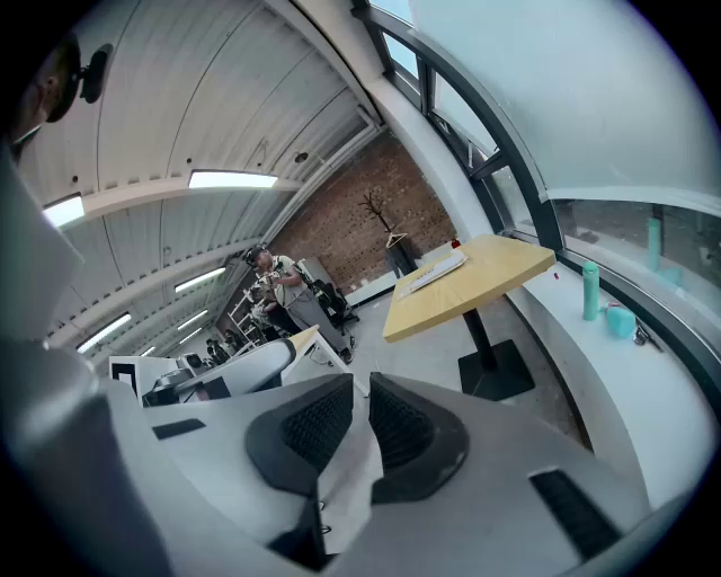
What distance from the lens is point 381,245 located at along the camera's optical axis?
3.19m

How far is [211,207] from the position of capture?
1982mm

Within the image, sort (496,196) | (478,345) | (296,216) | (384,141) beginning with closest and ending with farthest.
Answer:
(478,345)
(496,196)
(384,141)
(296,216)

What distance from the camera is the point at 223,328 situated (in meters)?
5.31

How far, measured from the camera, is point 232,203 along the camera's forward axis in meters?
2.28

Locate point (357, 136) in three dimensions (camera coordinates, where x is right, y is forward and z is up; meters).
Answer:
(-0.074, 2.104, 2.374)

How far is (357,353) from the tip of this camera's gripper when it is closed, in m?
2.13

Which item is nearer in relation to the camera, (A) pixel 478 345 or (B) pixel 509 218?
(A) pixel 478 345

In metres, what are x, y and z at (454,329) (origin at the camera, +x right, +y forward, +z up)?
(0.852, 1.455, -0.356)

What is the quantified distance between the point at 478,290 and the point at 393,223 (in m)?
2.77

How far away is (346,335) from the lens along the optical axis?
2.83 m

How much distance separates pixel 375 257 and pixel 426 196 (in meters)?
1.45

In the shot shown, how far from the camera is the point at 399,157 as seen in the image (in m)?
2.42

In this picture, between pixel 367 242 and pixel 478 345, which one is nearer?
pixel 478 345

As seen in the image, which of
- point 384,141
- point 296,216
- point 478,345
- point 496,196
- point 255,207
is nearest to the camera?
point 478,345

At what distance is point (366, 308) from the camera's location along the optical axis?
3493 mm

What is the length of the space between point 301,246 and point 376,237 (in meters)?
1.81

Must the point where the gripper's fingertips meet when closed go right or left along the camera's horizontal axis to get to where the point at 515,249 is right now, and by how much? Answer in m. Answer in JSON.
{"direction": "right", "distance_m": 0.572}

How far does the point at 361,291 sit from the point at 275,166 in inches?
113.30

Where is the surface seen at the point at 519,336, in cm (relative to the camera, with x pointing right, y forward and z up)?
(108.6, 91.3, -31.2)

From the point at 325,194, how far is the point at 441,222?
7.424ft

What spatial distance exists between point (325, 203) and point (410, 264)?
2.08m

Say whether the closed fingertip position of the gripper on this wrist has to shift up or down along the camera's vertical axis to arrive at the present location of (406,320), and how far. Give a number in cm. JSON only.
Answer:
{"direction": "down", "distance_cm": 5.3}

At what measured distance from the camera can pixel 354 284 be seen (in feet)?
12.34

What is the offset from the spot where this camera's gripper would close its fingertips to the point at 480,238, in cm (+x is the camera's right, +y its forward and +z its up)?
(66.3, 71.4, 34.8)

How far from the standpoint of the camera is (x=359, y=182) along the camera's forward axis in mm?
2806

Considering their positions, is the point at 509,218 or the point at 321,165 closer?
the point at 509,218
